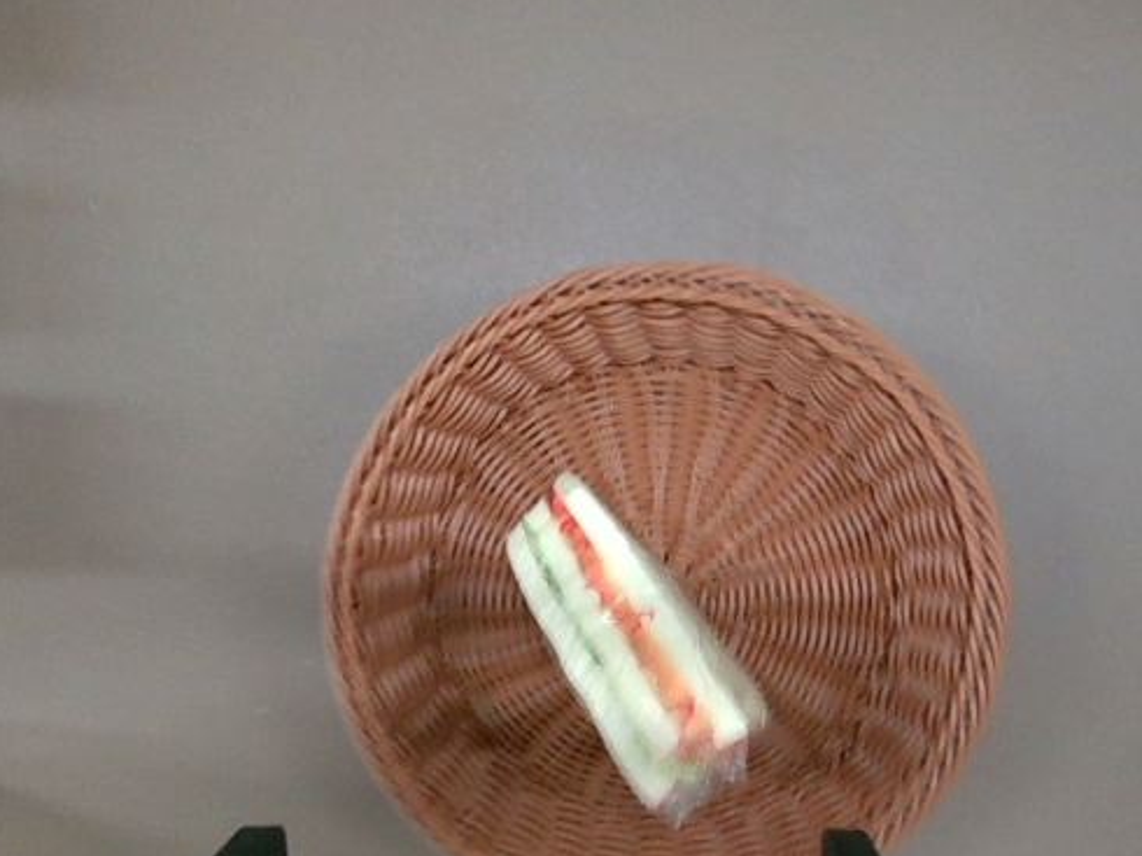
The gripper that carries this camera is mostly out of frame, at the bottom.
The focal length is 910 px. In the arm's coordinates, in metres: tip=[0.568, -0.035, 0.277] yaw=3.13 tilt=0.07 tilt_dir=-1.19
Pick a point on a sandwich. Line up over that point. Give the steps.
Sandwich: pixel (628, 640)
Spot straight below the gripper: (609, 639)
Gap right in the picture ≈ 0.008 m
Gap up in the picture ≈ 0.000 m
Picture right, in the arm's axes = (cos(yaw), sin(yaw)) = (cos(3.13), sin(3.13)) = (-1.000, 0.012)
Picture up, in the arm's axes = (-sin(yaw), cos(yaw)) = (-0.012, -1.000)
Move = gap right · picture right + gap up · picture up = 0.008 · (-1.000, 0.012) + 0.000 · (-0.012, -1.000) = (-0.008, 0.000) m
Target = tip + move = (0.568, -0.035) + (-0.008, 0.000) = (0.560, -0.035) m
Distance to move = √((-0.008)² + 0.000²) = 0.008 m
Already lined up (within 0.02 m)? 0.008 < 0.02, so yes
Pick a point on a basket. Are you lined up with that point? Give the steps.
Basket: pixel (856, 446)
Spot straight below the gripper: (609, 639)
Gap right in the picture ≈ 0.111 m
Gap up in the picture ≈ 0.074 m
Picture right, in the arm's axes = (cos(yaw), sin(yaw)) = (cos(3.13), sin(3.13)) = (-1.000, 0.012)
Picture up, in the arm's axes = (-sin(yaw), cos(yaw)) = (-0.012, -1.000)
Move = gap right · picture right + gap up · picture up = 0.111 · (-1.000, 0.012) + 0.074 · (-0.012, -1.000) = (-0.112, -0.073) m
Target = tip + move = (0.568, -0.035) + (-0.112, -0.073) = (0.456, -0.108) m
Distance to move = √((-0.112)² + (-0.073)²) = 0.134 m
Lined up (within 0.02 m)? 0.134 ≥ 0.02, so no
